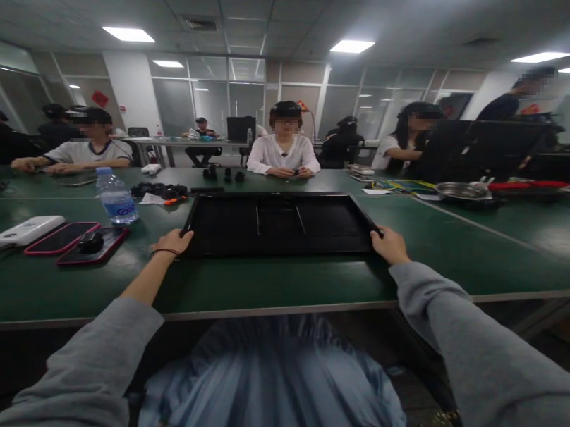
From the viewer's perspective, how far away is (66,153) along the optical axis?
1.514 metres

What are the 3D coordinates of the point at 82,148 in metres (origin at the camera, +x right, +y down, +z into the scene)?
(-1.556, -0.663, 1.530)

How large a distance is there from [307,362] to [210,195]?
1.887 feet

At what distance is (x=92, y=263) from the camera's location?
404 mm

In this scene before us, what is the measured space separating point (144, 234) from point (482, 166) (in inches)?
65.98

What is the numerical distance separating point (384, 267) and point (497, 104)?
10.478 feet

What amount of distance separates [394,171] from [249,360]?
6.383 ft

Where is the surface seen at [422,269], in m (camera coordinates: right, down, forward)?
(0.231, 0.124, 0.394)

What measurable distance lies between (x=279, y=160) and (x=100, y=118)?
4.504ft

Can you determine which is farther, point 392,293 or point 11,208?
point 11,208

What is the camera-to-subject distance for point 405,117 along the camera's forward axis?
5.451 ft

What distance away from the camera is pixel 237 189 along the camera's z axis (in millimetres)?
1137

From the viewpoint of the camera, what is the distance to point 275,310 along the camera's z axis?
31.7cm

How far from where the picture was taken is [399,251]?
0.464m

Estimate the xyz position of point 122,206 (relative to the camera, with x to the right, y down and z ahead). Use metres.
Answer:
(-0.459, -0.029, 0.575)

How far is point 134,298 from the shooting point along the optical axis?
0.280 meters

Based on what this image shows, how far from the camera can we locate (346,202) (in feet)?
2.322

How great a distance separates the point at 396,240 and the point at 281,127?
3.723ft

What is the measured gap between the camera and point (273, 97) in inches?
216.74
